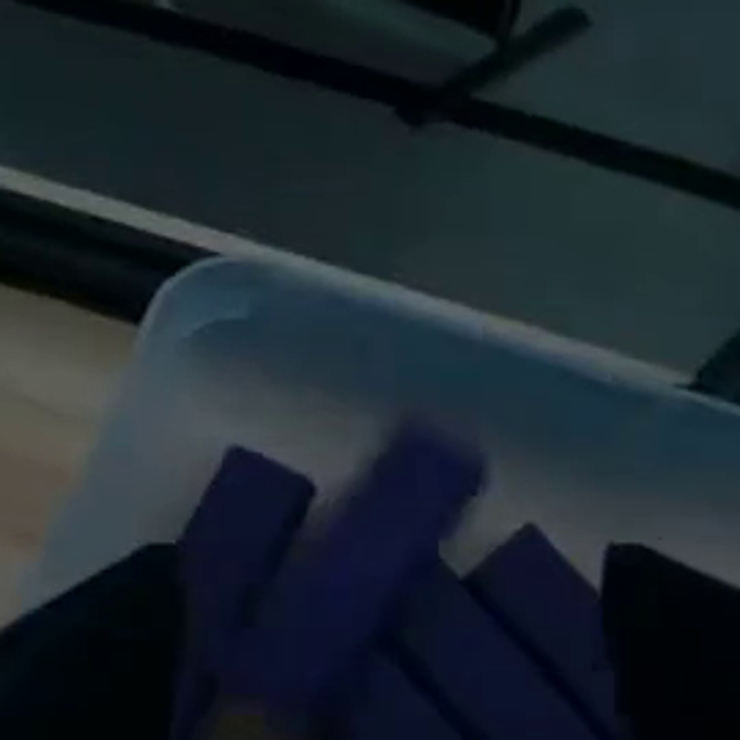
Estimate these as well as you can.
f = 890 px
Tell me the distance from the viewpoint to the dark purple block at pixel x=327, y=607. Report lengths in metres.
0.184 metres

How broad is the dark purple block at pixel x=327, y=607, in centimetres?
2.3 centimetres

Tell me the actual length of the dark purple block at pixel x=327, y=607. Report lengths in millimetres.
71 millimetres

